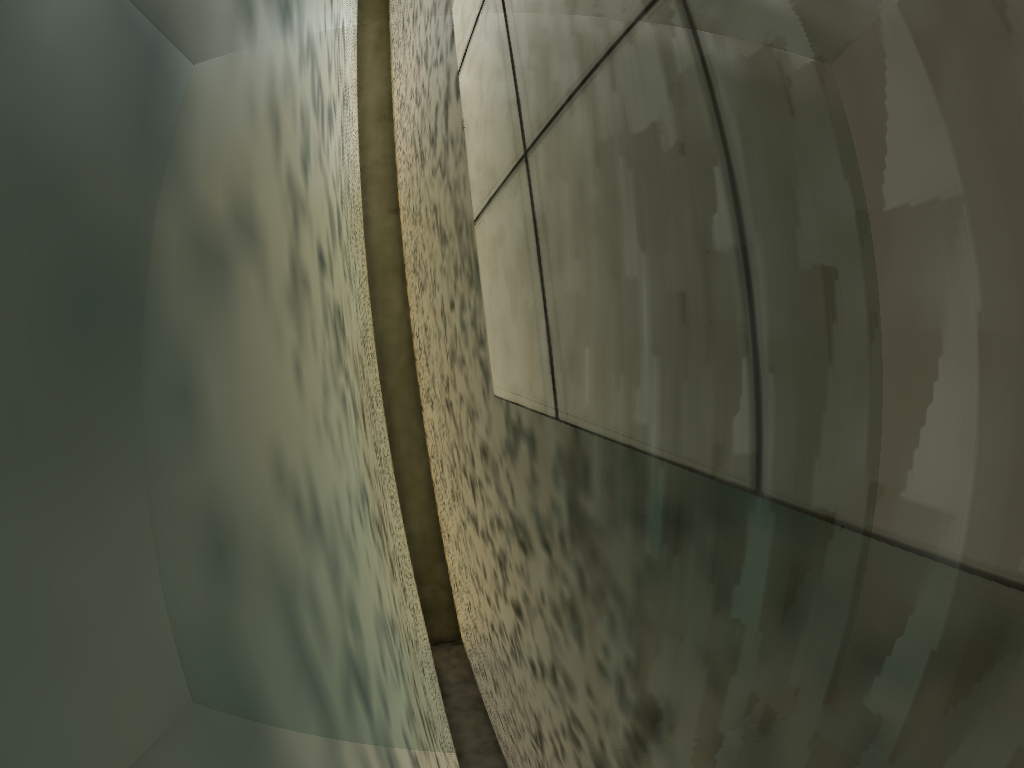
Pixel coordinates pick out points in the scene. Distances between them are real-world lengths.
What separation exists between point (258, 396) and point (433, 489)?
1.342 m

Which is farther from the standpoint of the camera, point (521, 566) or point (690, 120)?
point (521, 566)

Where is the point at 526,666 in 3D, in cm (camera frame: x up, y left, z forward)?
(-29.9, -1.5, 43.9)

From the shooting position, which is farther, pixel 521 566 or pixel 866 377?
pixel 521 566

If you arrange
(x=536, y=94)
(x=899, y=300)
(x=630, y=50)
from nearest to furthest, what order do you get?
(x=899, y=300)
(x=630, y=50)
(x=536, y=94)

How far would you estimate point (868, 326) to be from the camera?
7.3 centimetres

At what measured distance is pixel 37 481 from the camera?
0.059 ft

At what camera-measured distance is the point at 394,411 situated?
4.340 ft

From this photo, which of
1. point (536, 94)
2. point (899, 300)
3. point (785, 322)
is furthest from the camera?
point (536, 94)

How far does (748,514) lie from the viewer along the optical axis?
0.375 feet

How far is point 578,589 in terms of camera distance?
0.838ft

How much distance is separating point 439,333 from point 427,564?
0.937m

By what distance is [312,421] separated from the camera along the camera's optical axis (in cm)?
12.8

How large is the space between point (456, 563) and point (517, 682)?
1.820ft

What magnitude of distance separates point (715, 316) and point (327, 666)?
5.01 inches

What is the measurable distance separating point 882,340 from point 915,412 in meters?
0.015

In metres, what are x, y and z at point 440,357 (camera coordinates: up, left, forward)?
(0.041, 0.112, 0.732)

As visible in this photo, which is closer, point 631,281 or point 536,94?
point 631,281

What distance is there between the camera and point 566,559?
0.270 meters

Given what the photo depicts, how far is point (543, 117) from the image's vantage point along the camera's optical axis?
0.208 m

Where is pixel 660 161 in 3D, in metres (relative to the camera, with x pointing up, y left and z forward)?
(0.068, -0.046, 0.129)

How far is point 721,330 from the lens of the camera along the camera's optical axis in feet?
0.387

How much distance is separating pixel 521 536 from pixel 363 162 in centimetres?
125.2
